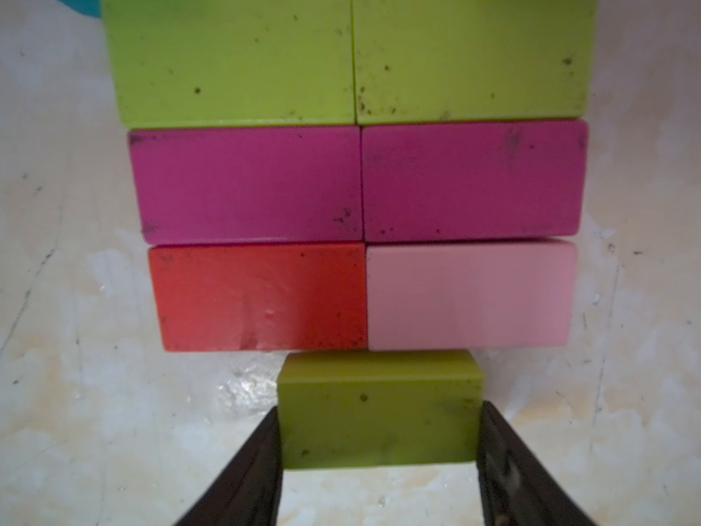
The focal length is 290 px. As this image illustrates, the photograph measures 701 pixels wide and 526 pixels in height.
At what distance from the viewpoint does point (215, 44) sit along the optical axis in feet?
0.24

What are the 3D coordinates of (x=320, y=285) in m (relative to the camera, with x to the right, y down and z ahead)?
(-0.008, 0.006, 0.085)

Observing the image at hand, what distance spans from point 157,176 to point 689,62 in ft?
0.52

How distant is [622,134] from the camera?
0.279 ft

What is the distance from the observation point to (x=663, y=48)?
0.262 feet

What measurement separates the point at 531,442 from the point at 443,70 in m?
0.12

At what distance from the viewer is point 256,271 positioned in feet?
0.28

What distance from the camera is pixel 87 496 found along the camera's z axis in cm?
12.3

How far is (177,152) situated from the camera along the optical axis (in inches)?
3.15

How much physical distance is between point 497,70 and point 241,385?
0.399ft

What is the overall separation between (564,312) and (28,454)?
19.4 cm

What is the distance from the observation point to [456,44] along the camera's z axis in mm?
71

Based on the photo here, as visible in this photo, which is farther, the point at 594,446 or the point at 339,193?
the point at 594,446

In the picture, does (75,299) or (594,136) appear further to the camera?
(75,299)

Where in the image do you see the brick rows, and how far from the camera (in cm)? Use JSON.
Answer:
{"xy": [358, 183], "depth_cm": 7.9}

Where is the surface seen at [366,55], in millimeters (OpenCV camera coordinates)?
(4, -48, 73)

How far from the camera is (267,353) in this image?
107 mm

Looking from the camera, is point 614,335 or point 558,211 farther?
point 614,335
